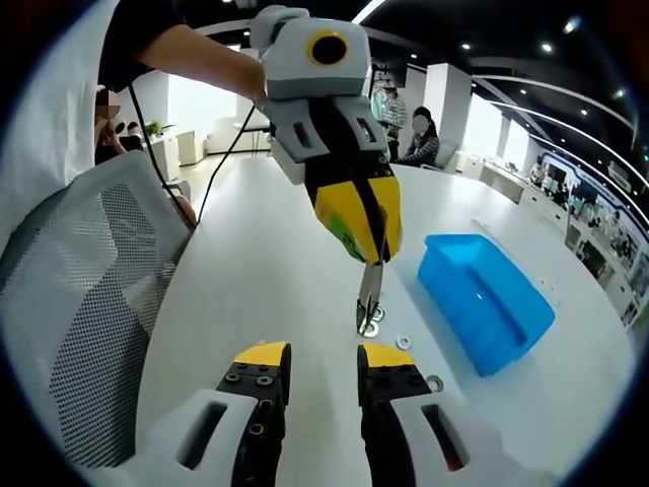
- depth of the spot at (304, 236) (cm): 29.4
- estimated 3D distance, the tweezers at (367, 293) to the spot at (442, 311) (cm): 12.8
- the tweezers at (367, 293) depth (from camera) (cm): 13.0
